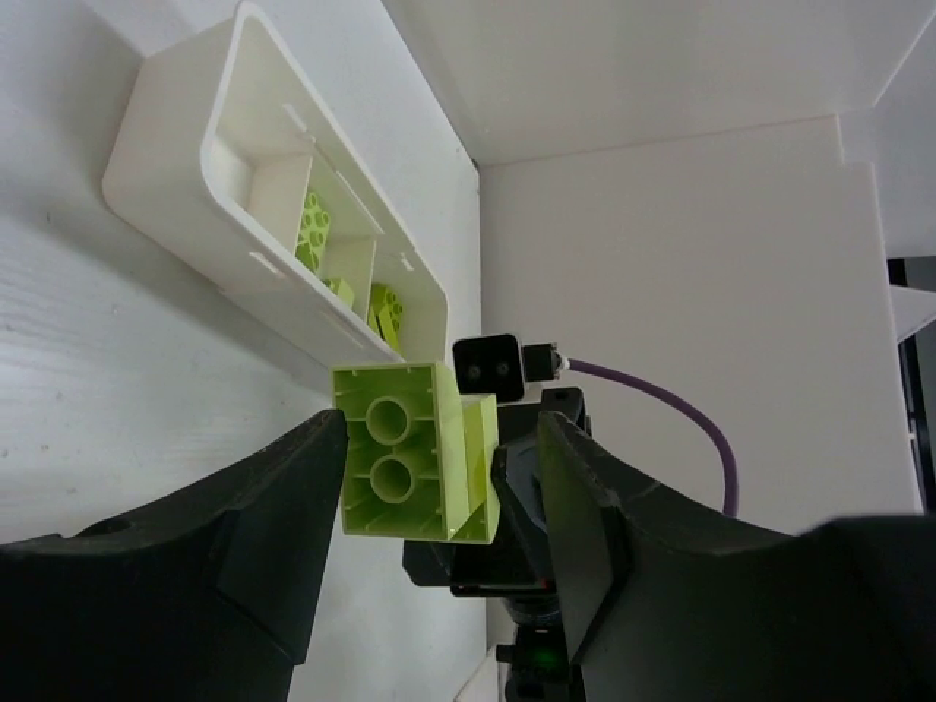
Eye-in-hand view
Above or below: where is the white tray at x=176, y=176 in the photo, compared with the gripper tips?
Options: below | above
above
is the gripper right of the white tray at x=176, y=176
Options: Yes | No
Yes
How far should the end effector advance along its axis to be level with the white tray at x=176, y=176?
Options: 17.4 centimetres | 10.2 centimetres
10.2 centimetres
